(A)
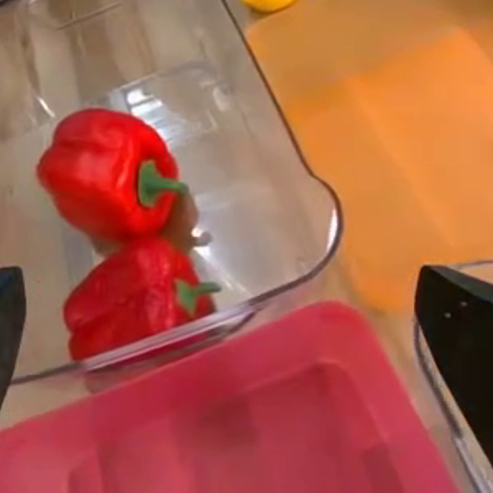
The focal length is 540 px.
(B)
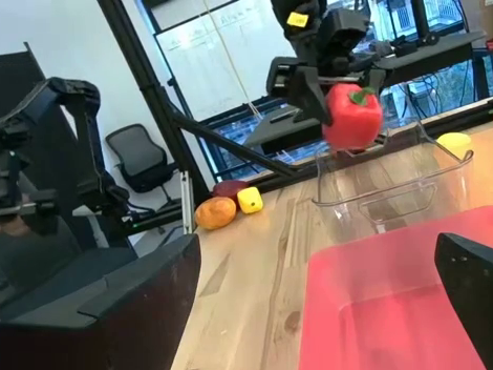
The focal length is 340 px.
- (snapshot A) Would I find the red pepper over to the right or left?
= left
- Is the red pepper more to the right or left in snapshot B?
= right
